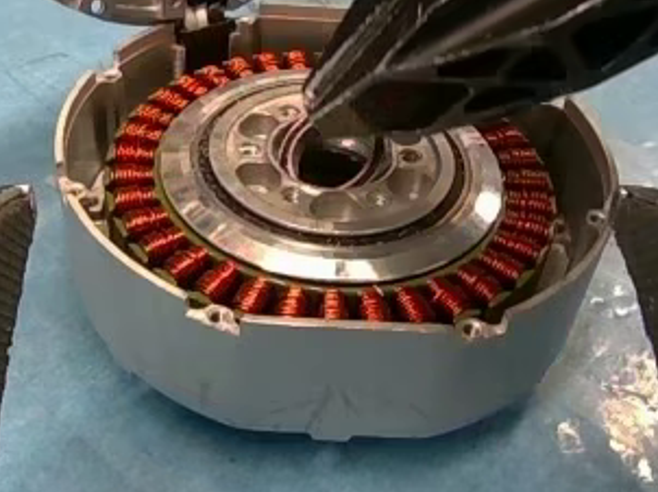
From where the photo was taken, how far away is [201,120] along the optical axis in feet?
0.513

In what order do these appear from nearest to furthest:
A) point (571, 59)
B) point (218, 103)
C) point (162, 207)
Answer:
point (571, 59)
point (162, 207)
point (218, 103)

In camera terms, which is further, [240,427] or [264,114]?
[264,114]

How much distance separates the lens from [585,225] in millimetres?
145

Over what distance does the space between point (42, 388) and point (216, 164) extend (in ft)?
0.154

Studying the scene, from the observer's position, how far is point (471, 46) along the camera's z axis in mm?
115

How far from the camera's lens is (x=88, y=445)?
5.34 inches

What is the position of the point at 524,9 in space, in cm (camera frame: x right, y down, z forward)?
(2.5, -3.1, 11.1)

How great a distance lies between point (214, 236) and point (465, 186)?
4.5 cm

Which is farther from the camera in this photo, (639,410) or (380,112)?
(639,410)

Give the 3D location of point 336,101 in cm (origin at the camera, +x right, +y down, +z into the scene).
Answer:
(0.1, -2.3, 13.5)

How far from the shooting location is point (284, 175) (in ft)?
0.478

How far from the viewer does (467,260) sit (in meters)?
0.141

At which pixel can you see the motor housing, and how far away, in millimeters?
(330, 249), 136 millimeters

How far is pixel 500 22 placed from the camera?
113 millimetres

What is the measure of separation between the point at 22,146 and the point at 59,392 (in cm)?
6.8

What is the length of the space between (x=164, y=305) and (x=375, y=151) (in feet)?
0.167

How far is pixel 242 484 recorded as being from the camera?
0.444ft
